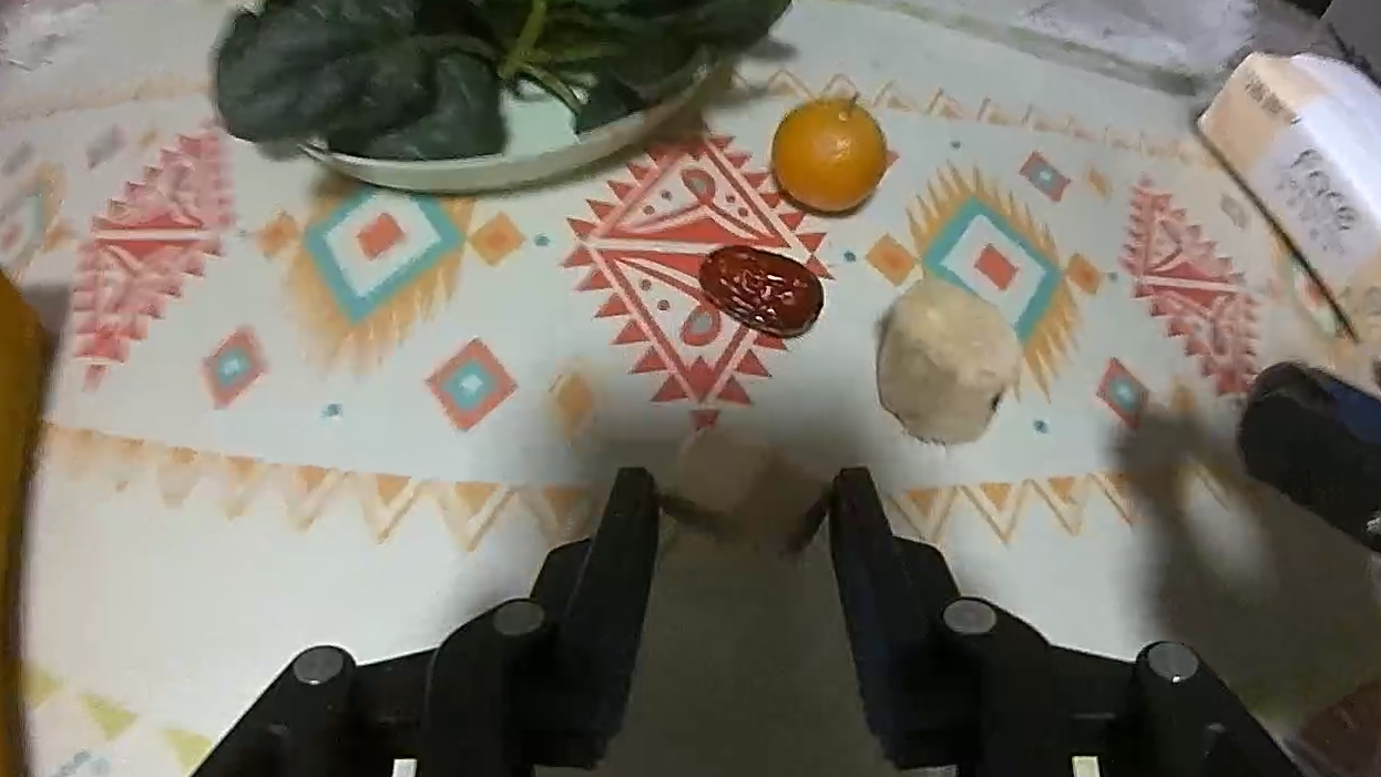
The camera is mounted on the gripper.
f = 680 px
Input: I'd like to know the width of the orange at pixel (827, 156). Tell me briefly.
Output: Something like 33 mm.
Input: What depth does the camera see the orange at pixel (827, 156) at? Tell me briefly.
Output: Maybe 184 mm.
